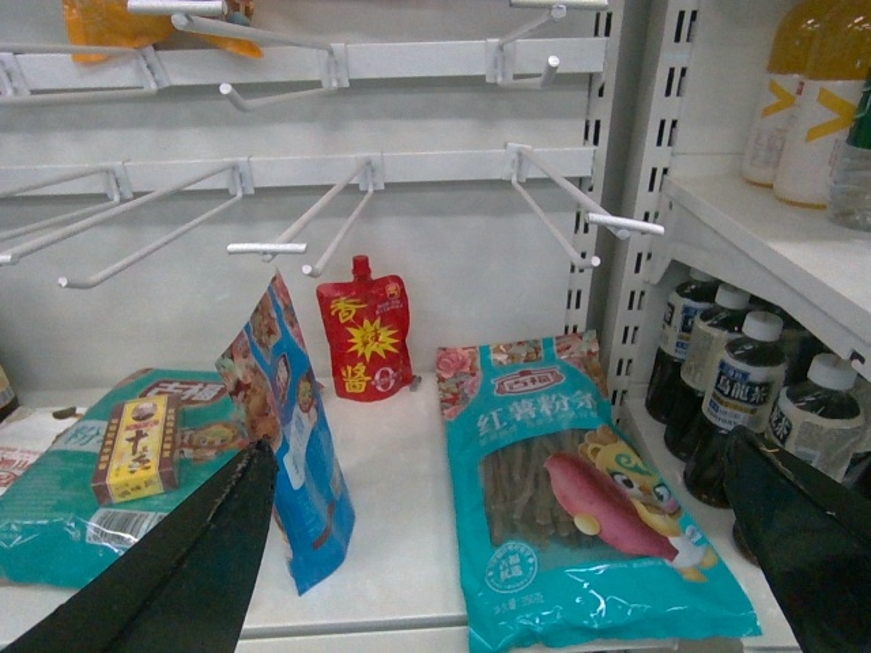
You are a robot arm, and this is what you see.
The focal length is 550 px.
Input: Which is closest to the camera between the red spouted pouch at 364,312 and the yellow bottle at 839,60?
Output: the yellow bottle
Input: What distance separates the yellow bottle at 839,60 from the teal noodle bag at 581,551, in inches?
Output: 17.2 inches
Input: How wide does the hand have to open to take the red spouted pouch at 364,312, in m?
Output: 0.094 meters
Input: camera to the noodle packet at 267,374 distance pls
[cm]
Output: 37.4 centimeters
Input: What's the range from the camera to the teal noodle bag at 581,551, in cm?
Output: 41.0 centimeters
